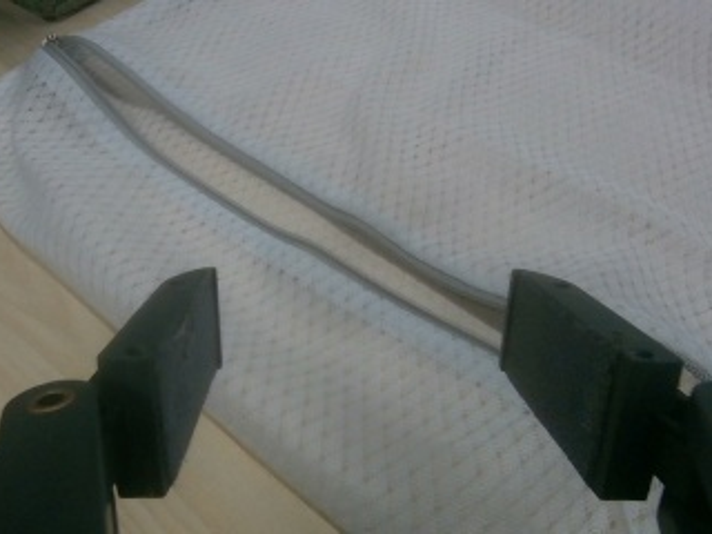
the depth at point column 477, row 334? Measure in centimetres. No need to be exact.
Around 17 centimetres.
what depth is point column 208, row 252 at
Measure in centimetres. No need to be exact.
18 centimetres from the camera.
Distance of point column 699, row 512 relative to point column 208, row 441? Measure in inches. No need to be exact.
About 5 inches, straight-line.
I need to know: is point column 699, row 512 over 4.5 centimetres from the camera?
Yes.
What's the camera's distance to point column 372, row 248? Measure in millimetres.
190 millimetres from the camera.
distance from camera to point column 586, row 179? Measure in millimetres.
Around 216 millimetres.
